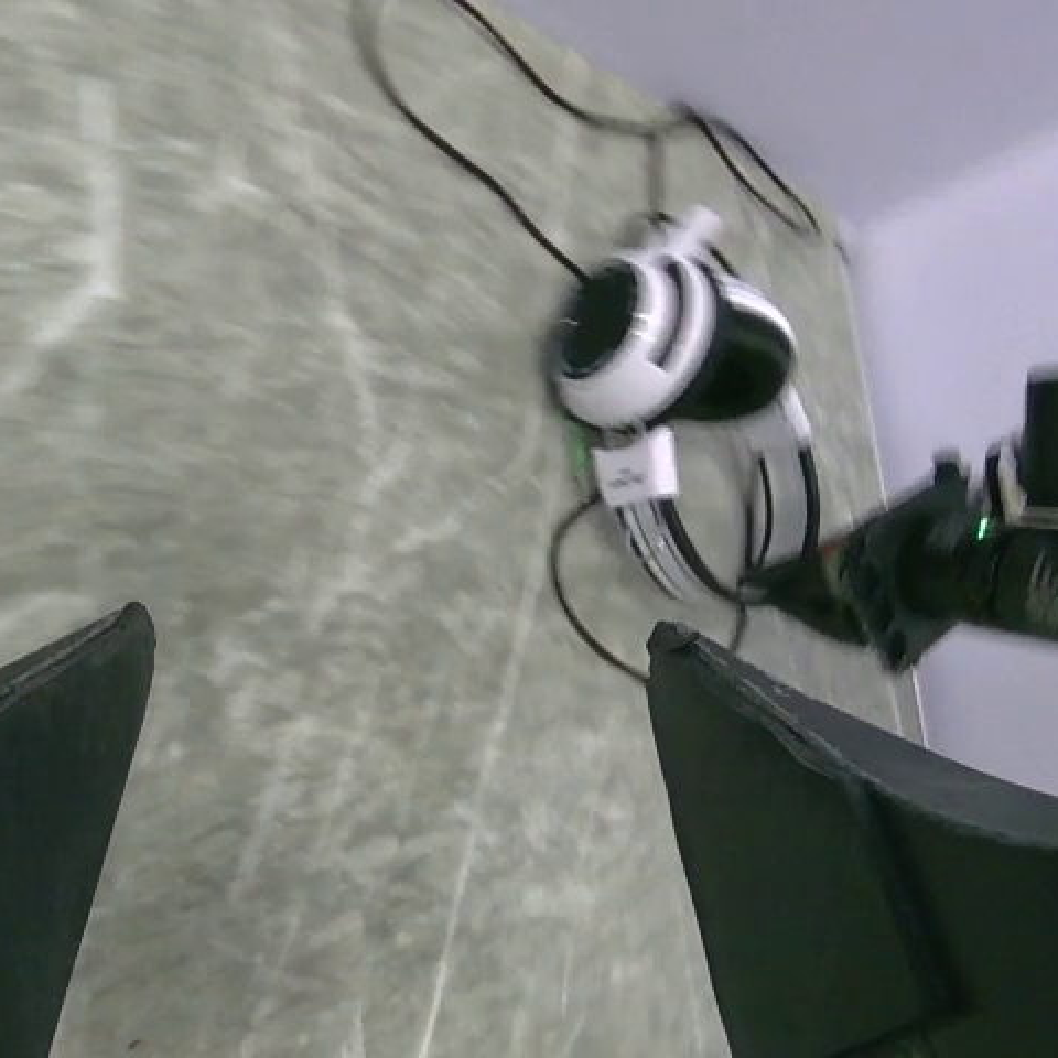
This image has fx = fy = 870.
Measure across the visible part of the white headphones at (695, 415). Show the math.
Actual size ≈ 12.1 cm
Edges: (596, 462), (792, 371)
Apparent size = sqrt((792 - 596)^2 + (462 - 371)^2) = 216 px
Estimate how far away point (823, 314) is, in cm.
72.9
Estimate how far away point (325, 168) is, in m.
0.43
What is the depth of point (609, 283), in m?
0.46
